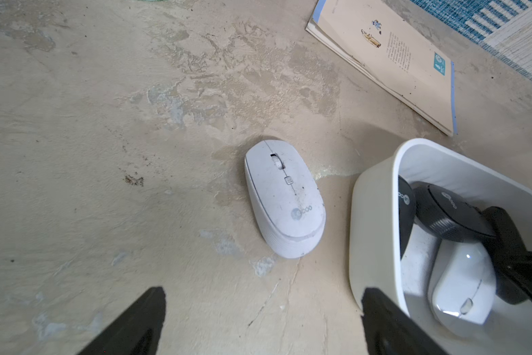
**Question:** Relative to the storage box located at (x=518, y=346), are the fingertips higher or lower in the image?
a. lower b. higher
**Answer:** b

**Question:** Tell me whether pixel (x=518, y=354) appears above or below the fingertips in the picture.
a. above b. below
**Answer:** b

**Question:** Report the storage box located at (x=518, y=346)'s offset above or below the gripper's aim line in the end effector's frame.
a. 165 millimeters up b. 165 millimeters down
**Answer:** b

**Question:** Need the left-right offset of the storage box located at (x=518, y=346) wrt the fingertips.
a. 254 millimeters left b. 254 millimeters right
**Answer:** b

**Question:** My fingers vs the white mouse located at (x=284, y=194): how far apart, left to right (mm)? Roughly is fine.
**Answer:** 14 millimeters right

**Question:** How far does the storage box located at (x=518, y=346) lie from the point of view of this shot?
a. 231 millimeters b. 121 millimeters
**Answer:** a

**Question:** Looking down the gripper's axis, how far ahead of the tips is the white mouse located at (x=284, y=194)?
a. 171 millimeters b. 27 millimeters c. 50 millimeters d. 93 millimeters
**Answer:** d

